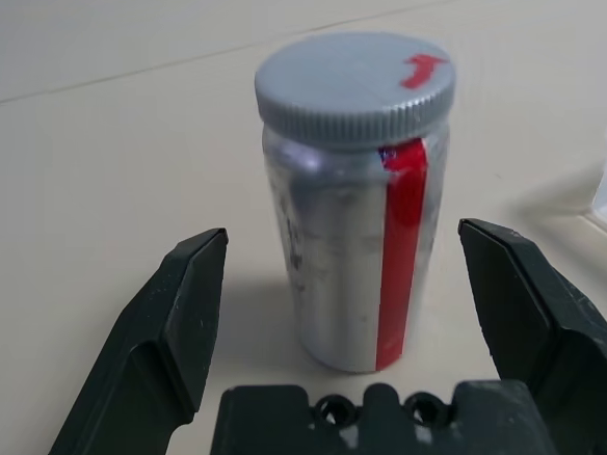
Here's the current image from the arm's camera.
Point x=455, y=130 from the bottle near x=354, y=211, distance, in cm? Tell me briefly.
Straight line: 21.7cm.
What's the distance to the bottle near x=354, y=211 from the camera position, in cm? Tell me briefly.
Depth: 10.2cm.
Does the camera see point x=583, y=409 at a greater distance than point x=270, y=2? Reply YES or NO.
NO
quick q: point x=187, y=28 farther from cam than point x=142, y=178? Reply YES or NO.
YES
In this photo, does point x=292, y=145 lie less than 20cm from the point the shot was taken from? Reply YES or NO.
YES
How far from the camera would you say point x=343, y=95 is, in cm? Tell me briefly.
Depth: 9.2cm.
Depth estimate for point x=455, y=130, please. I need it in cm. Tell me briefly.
The camera is 28.6cm from point x=455, y=130.
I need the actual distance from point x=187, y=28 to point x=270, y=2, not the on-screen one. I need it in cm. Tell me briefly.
Close to 12.4cm.
